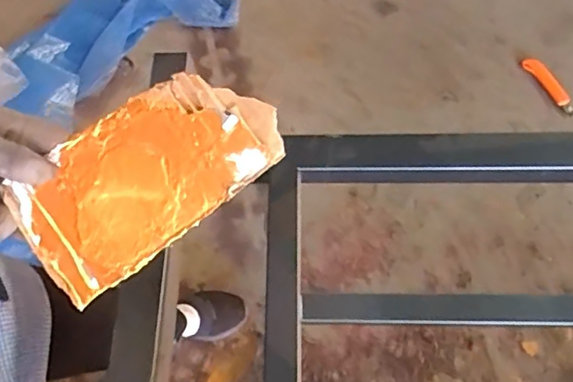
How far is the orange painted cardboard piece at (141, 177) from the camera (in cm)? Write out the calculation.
Opposite edges: (38, 261), (270, 104)
True span ≈ 21.2 cm
Apparent span = √((270 − 38)² + (261 − 104)²) = 280 px
Focal length ≈ 540 px
Depth = focal length × true span / apparent span = 540 × 21.2 / 280 = 40.9 cm
